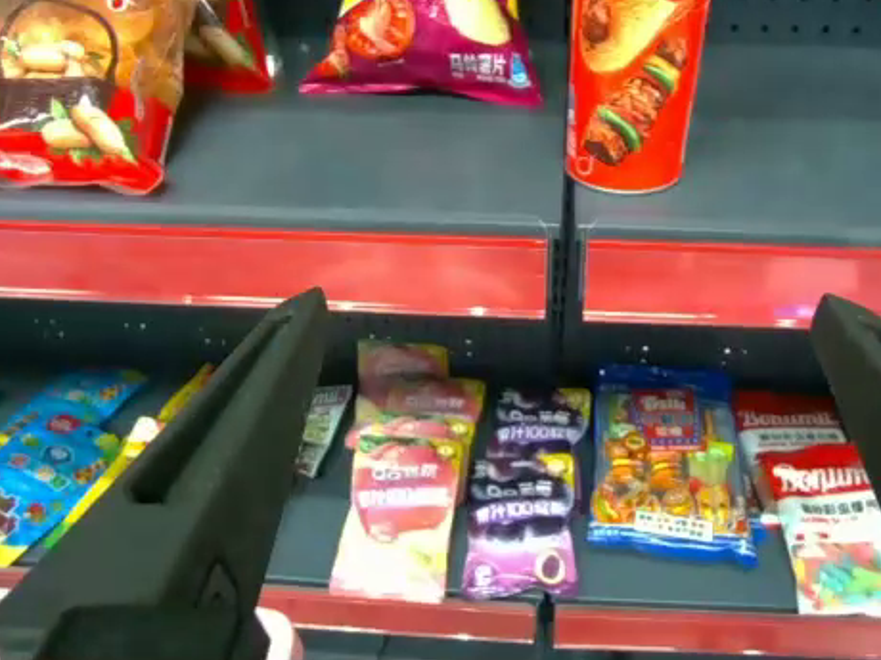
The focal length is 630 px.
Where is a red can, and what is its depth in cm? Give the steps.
Location: (638, 83)
Endpoints: (568, 86), (693, 91)
Size in the image = √((693 - 568)² + (91 - 86)²) = 125 px
Physical size ≈ 6.2 cm
Distance = focal length × physical size / size in the image = 630 × 6.2 / 125 = 31.2 cm
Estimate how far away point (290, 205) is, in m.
0.320
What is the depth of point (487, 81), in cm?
43.0
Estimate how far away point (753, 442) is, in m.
0.681
